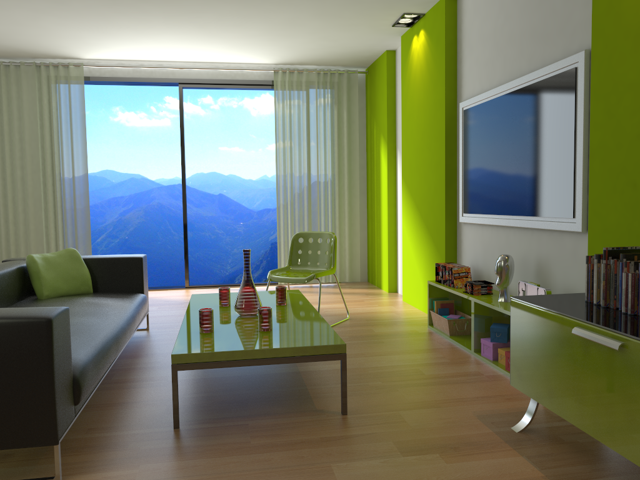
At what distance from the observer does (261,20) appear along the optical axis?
4935mm

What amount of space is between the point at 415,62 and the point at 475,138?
4.42ft

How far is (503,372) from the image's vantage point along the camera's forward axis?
3252 mm

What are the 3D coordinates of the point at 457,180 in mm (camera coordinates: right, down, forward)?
(1115, -485, 4503)

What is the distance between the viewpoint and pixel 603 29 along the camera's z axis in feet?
8.50

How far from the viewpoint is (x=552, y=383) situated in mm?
2192

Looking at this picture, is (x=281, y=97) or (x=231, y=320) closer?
(x=231, y=320)

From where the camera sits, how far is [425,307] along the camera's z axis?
5.00m

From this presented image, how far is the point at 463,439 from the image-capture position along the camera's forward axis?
93.3 inches

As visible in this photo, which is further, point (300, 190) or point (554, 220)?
point (300, 190)

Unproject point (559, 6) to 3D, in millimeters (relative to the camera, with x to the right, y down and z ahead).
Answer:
(1335, -1301, 3088)

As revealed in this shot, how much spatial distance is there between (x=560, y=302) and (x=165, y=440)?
180cm

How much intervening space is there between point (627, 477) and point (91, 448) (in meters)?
2.11

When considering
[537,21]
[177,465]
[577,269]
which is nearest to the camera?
[177,465]

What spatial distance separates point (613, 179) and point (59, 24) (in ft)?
15.4

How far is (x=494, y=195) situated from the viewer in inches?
151

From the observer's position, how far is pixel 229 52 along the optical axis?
5965 mm

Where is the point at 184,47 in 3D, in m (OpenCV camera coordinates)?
(-1.40, -1.99, 5.72)

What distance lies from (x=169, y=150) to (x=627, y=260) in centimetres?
1142

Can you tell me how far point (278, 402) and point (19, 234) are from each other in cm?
464

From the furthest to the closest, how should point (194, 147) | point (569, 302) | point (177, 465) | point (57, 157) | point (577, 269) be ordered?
1. point (194, 147)
2. point (57, 157)
3. point (577, 269)
4. point (569, 302)
5. point (177, 465)

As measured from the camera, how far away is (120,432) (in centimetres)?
249
